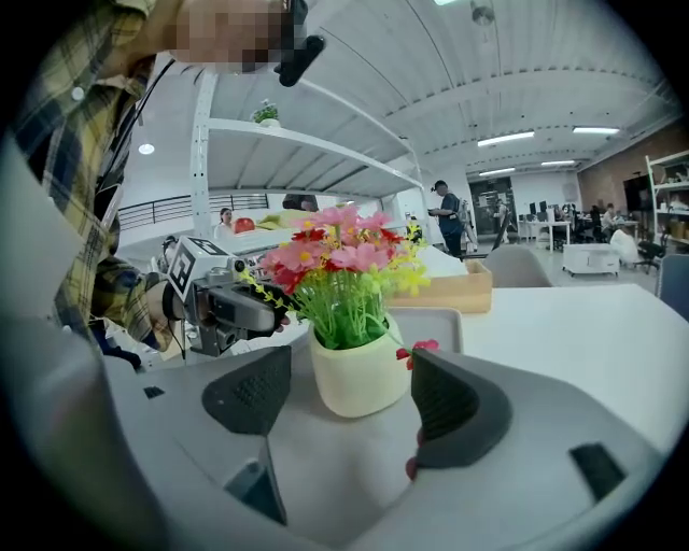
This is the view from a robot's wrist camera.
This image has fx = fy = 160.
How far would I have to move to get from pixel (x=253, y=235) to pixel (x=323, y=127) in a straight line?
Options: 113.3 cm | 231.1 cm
113.3 cm
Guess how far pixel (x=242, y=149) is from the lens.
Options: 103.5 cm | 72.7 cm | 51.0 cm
51.0 cm
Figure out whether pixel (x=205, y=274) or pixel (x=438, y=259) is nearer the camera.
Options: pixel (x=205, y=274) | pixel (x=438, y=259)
pixel (x=205, y=274)
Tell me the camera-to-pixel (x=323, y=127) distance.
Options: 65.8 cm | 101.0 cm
101.0 cm
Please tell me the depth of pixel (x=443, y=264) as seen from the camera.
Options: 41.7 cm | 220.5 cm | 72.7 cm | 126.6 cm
41.7 cm
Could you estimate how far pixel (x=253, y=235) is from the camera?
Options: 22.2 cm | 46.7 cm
46.7 cm
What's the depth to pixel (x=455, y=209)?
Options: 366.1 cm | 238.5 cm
238.5 cm
